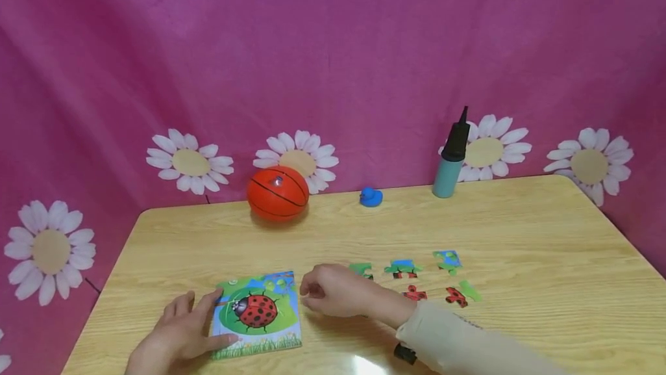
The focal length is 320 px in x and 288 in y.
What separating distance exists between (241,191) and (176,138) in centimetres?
19.3

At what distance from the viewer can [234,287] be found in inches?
23.06

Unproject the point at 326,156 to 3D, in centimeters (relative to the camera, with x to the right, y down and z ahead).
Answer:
(-1.6, -7.2, 69.1)

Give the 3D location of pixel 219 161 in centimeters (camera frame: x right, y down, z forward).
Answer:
(-23.9, -6.0, 67.0)

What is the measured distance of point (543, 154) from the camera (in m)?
0.732

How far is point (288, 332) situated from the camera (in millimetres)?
518

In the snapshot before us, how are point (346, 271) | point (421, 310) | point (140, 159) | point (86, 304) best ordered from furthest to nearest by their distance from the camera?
1. point (140, 159)
2. point (86, 304)
3. point (346, 271)
4. point (421, 310)

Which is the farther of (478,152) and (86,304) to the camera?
(478,152)

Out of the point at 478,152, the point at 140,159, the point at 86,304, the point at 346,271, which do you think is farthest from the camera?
the point at 478,152

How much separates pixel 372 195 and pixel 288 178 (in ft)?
0.646

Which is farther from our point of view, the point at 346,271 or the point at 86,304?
the point at 86,304

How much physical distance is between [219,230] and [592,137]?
2.581 ft

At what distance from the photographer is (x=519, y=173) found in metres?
0.761

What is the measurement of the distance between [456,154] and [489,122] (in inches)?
4.14

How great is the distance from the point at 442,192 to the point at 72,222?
0.718 m

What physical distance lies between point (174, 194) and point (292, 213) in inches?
11.54

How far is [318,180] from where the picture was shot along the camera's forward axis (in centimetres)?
74.0

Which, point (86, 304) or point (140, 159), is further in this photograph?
point (140, 159)

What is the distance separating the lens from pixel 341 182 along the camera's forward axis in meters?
0.753

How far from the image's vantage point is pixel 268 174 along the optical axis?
63.4 cm

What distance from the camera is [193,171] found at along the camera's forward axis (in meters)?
0.693

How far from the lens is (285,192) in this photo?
2.110 feet

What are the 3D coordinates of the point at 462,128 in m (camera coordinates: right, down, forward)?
(0.236, -0.119, 0.621)
